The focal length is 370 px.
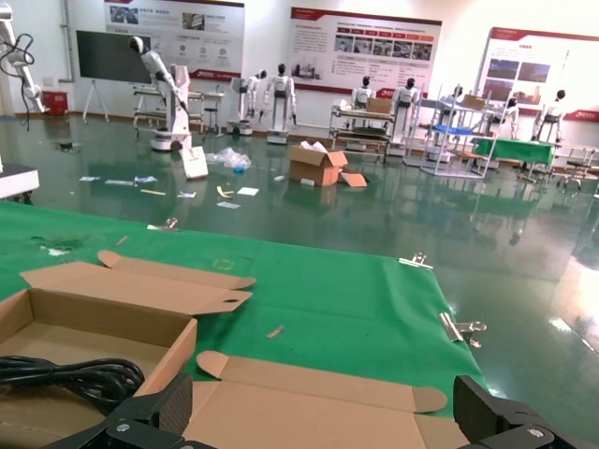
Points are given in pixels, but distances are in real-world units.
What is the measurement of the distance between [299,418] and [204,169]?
426.4cm

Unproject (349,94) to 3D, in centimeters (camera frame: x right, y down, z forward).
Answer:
(81.5, -224.1, 620.8)

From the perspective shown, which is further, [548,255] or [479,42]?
[479,42]

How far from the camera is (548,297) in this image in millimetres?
2494

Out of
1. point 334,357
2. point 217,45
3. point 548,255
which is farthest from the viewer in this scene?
point 217,45

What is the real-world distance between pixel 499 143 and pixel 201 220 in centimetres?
487.4

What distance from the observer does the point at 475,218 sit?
3.982 m

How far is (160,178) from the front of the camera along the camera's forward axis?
4198 millimetres

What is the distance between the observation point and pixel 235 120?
6649 millimetres

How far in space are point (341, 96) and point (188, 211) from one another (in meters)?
3.998

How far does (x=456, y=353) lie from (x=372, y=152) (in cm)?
632.4

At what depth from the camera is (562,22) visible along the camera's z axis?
5481mm

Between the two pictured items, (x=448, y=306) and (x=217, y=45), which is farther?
(x=217, y=45)

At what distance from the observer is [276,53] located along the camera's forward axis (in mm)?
6170

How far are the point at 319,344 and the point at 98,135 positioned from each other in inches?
260.58

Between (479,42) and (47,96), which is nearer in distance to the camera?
(479,42)

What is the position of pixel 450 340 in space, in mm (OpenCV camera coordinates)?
(234, 179, 573)

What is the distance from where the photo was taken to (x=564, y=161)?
6055mm

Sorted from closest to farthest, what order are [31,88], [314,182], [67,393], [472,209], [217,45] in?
[67,393] < [31,88] < [472,209] < [314,182] < [217,45]

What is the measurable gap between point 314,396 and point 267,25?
6.691m

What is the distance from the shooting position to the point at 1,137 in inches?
202.08

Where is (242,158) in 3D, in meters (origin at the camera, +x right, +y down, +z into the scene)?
(-0.837, -0.978, 5.246)

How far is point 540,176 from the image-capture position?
637.1cm
